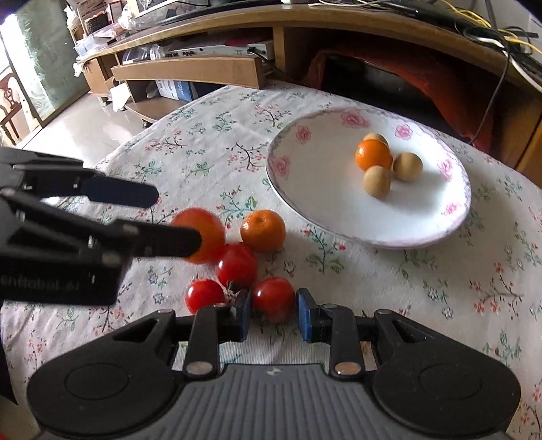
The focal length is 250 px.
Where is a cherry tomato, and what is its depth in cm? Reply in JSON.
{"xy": [237, 265], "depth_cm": 16.7}
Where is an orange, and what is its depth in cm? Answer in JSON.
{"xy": [264, 228], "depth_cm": 18.1}
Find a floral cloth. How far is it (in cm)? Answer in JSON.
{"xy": [473, 286], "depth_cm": 15.2}
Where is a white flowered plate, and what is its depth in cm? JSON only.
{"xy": [313, 171], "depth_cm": 23.1}
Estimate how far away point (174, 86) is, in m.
0.66
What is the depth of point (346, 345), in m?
0.07
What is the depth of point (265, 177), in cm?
24.2
